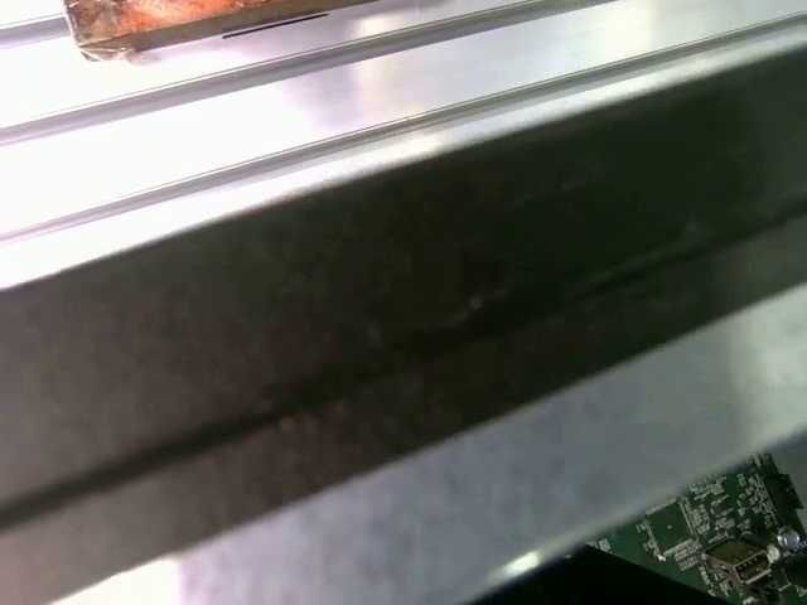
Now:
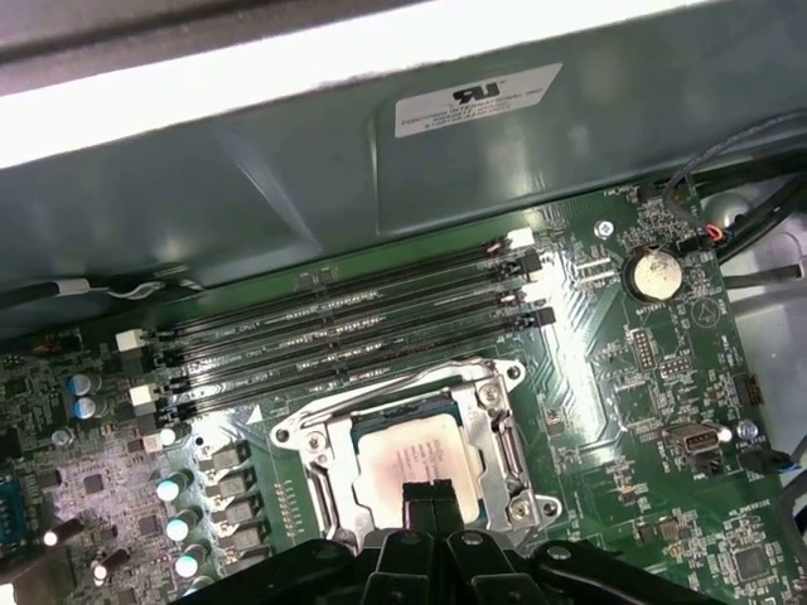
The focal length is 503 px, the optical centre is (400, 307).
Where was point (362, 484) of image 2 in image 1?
out of view
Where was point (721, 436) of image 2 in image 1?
[771, 556]
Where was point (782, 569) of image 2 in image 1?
out of view
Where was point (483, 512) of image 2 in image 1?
out of view
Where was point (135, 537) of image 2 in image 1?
out of view
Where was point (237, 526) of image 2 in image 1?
out of view
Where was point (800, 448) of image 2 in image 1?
out of view
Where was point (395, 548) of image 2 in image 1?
on the gripper
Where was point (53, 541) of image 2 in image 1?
out of view
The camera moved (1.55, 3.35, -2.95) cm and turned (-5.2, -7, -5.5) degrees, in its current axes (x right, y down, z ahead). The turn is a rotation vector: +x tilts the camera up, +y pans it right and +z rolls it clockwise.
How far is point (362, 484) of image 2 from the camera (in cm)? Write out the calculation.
Match in image 1: out of view, so can't triangulate
Depth ≈ 18.9 cm
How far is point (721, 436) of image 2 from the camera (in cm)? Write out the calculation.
Match in image 1: (771, 556)
Lens distortion: small
Without the rotation = (771, 556) rotated by (5.2, 7, 5.5) degrees = (829, 562)
Shift in y = 562 - 436 = 126 px
Pixels from centre = 562 - 307 = 255 px
Depth = (focal length · move down - pixels from centre · move ahead) / shift = (503 · 3.35 - 255 · (-2.95)) / 126 = (1685.05 - (-752.25)) / 126 = 2437.3 / 126 = 19.3 cm
